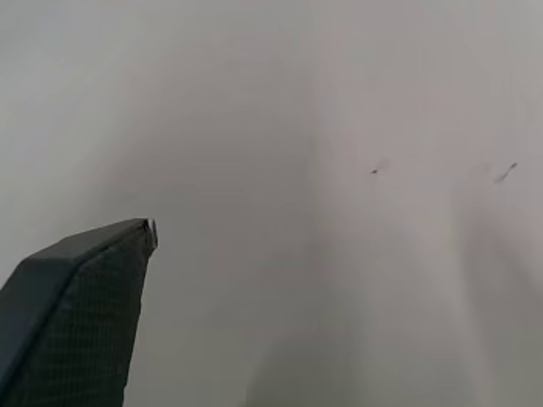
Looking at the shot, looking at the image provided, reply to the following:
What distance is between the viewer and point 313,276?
13.5 centimetres

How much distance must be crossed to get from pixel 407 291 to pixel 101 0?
0.156m

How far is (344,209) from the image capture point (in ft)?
0.490

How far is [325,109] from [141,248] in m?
0.094

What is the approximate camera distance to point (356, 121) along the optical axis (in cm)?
17.3

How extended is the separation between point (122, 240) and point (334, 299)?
55 mm

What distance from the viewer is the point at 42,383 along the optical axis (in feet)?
0.214

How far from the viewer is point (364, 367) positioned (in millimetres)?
120

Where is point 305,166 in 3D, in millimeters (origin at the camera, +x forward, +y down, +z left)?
(160, -10, -9)

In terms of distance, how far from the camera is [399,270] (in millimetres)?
136

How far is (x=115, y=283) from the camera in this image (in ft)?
0.284

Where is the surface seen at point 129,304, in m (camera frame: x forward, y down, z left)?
(0.091, 0.015, 0.020)

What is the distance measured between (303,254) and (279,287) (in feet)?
0.035

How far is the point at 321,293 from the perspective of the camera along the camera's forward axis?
0.132 metres

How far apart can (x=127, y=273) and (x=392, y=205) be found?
0.078m

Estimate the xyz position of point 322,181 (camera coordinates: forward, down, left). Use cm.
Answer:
(15.6, -0.5, -1.3)

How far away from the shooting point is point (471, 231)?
14.3cm
